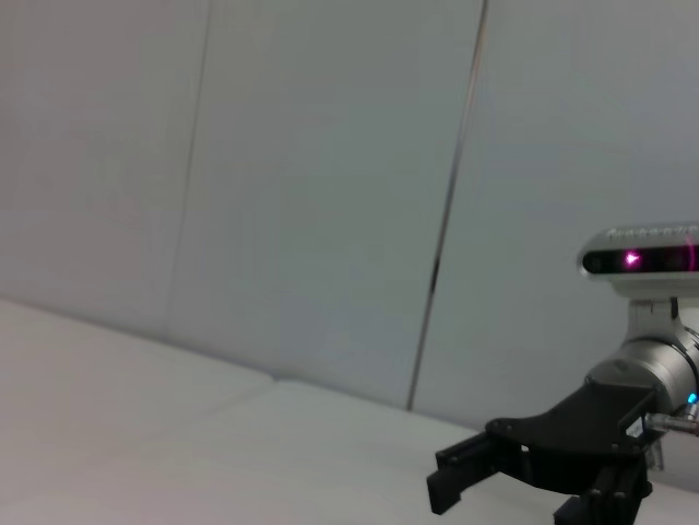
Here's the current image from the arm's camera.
Prompt: farther from camera: the surface at column 188, row 300 than the surface at column 583, row 242?
Response: yes

Prompt: If I'm looking through this camera, how far away is the surface at column 51, row 217 (inches)?
Response: 40.2

Prompt: Depth check: which is nearer the camera, the surface at column 40, row 457 or the surface at column 525, row 217?
Response: surface at column 40, row 457

Prompt: Let me know the depth of the surface at column 118, row 19. [inches]
Response: 37.8

Prompt: What distance separates the surface at column 102, row 341 from the camera (inches)?
Response: 36.1

Prompt: If I drew a straight line from the surface at column 583, row 242 to the surface at column 51, row 217, how long would it be (inches)?
Response: 30.1

